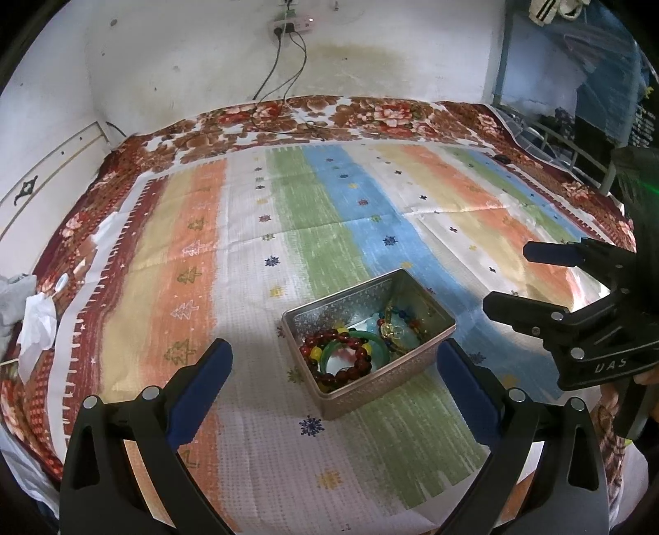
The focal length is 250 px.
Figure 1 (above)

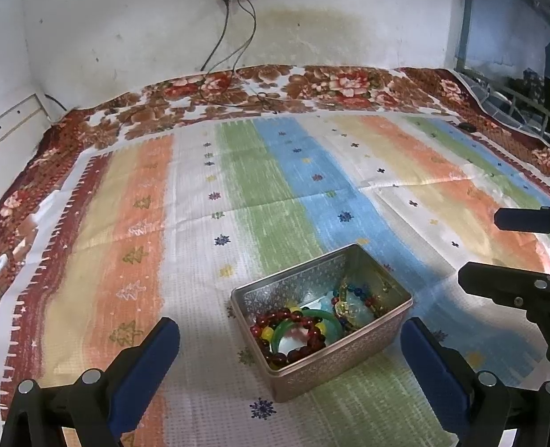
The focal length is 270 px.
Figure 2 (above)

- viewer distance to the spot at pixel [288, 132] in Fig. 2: 68.9 centimeters.
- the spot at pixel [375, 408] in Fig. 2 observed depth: 18.5 centimeters.
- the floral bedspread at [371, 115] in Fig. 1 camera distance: 90.1 centimeters.
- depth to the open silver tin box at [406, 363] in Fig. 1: 20.1 centimeters.
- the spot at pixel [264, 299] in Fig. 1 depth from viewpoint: 32.1 centimeters.
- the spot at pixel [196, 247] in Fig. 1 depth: 38.7 centimeters.
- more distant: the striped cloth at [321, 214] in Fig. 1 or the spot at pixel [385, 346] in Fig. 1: The striped cloth at [321, 214] in Fig. 1.
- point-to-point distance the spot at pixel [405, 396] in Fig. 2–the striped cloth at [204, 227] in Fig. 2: 34.7 centimeters.
